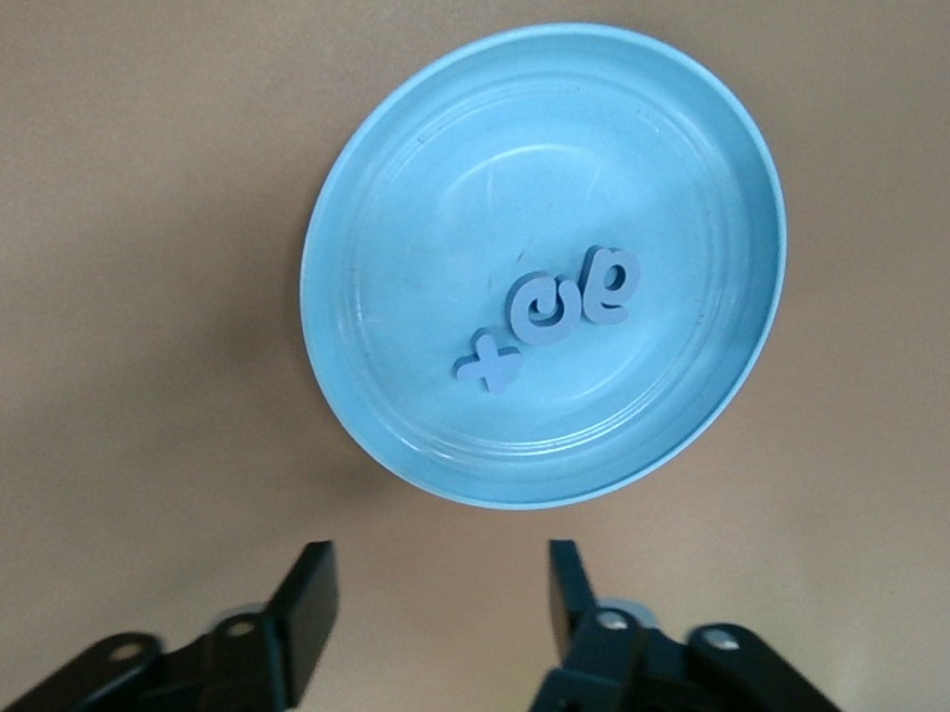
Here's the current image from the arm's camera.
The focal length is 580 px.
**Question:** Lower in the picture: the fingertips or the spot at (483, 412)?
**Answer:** The fingertips

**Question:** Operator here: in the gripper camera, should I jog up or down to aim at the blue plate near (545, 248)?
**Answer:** Up

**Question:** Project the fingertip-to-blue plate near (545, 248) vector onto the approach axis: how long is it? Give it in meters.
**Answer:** ~0.085 meters

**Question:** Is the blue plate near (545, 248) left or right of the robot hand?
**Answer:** Right

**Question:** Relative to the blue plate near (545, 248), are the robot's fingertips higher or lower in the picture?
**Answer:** Lower

